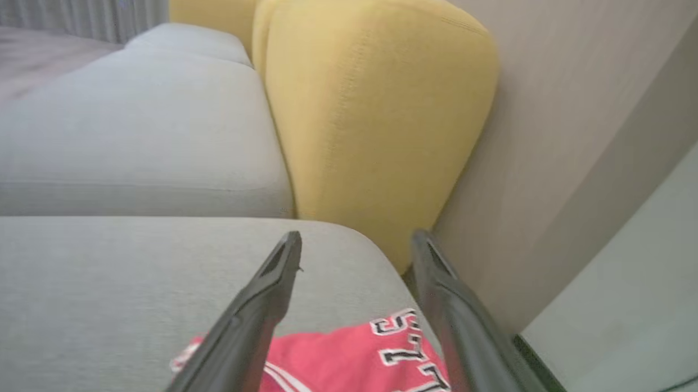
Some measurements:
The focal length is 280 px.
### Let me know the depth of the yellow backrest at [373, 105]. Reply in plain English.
The camera is separated from the yellow backrest at [373, 105] by 16.7 in.

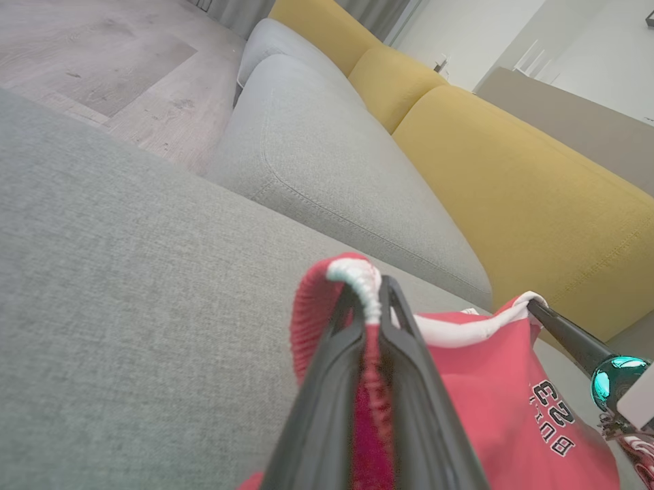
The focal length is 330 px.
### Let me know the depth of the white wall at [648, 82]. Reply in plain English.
The camera is separated from the white wall at [648, 82] by 45.1 in.

